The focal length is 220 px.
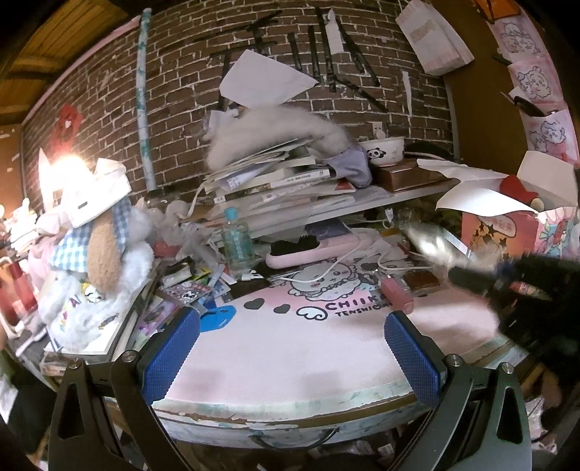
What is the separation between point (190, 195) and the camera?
72.8cm

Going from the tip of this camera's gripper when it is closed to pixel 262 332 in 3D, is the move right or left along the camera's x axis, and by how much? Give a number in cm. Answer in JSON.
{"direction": "left", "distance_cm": 3.2}

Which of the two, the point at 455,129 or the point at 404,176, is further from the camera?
the point at 455,129

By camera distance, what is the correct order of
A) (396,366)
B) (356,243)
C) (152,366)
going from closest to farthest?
(152,366) → (396,366) → (356,243)

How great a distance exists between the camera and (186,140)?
65.5 centimetres

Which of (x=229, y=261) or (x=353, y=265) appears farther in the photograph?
(x=229, y=261)

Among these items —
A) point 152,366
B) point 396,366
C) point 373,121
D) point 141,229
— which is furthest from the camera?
point 373,121

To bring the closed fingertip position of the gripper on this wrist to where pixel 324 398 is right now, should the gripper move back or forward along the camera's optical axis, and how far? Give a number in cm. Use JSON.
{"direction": "forward", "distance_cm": 2.9}

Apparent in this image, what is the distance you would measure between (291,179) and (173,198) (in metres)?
0.354

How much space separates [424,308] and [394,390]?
12.4 centimetres

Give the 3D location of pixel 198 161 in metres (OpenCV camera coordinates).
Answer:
(-0.316, -0.297, 0.687)

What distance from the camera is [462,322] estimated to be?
0.192m

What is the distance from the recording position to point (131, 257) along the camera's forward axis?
262 millimetres

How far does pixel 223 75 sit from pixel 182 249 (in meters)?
0.604

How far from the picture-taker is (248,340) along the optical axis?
0.238 metres

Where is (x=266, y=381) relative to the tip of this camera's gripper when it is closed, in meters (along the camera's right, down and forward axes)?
(-0.022, 0.093, 0.054)

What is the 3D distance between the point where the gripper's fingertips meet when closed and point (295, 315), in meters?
0.149

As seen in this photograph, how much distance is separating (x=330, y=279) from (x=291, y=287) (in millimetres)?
60

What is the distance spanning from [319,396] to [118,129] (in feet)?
3.397

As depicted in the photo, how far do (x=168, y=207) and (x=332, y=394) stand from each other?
0.553m

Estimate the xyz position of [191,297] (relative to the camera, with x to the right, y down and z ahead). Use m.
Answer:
(-0.145, 0.075, 0.300)

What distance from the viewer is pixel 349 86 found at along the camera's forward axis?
60.1cm

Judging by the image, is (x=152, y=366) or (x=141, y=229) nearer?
(x=152, y=366)

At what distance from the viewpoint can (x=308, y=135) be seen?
50.9cm

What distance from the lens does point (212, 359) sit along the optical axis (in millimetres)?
213

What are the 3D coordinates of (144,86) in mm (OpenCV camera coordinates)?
(-513, -569, 504)

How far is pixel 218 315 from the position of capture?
0.281m
